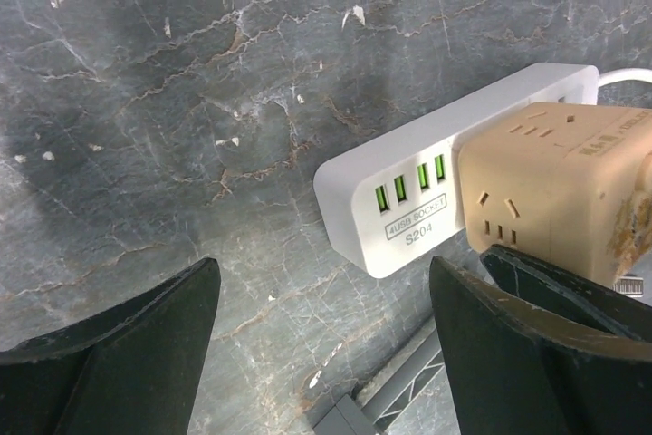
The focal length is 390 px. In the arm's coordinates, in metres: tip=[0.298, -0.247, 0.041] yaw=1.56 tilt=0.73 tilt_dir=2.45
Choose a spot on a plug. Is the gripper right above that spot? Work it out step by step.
Plug: pixel (568, 171)
Spot straight below the gripper: (286, 238)
Offset right in the picture ≈ 0.063 m
Offset up in the picture ≈ 0.039 m
Picture right, in the arm's axes = (cos(yaw), sin(yaw)) = (cos(1.56), sin(1.56)) = (0.011, 1.000)
Picture up, in the arm's axes = (-sin(yaw), cos(yaw)) = (-1.000, 0.011)
Move = offset right · picture right + offset up · picture up = 0.063 · (0.011, 1.000) + 0.039 · (-1.000, 0.011) = (-0.038, 0.063) m
New position = tip + move = (0.298, -0.247) + (-0.038, 0.063) = (0.260, -0.184) m
Distance to move = √((-0.038)² + 0.063²) = 0.074 m
Lined up (within 0.02 m)? 0.074 ≥ 0.02, so no
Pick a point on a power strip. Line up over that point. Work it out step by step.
Power strip: pixel (387, 186)
Spot straight below the gripper: (286, 238)
Offset right in the picture ≈ 0.031 m
Offset up in the picture ≈ 0.027 m
Picture right, in the arm's axes = (cos(yaw), sin(yaw)) = (cos(1.56), sin(1.56)) = (0.011, 1.000)
Picture up, in the arm's axes = (-sin(yaw), cos(yaw)) = (-1.000, 0.011)
Move = offset right · picture right + offset up · picture up = 0.031 · (0.011, 1.000) + 0.027 · (-1.000, 0.011) = (-0.027, 0.031) m
New position = tip + move = (0.298, -0.247) + (-0.027, 0.031) = (0.271, -0.216) m
Distance to move = √((-0.027)² + 0.031²) = 0.041 m
Lined up already (within 0.02 m)? 0.041 ≥ 0.02, so no
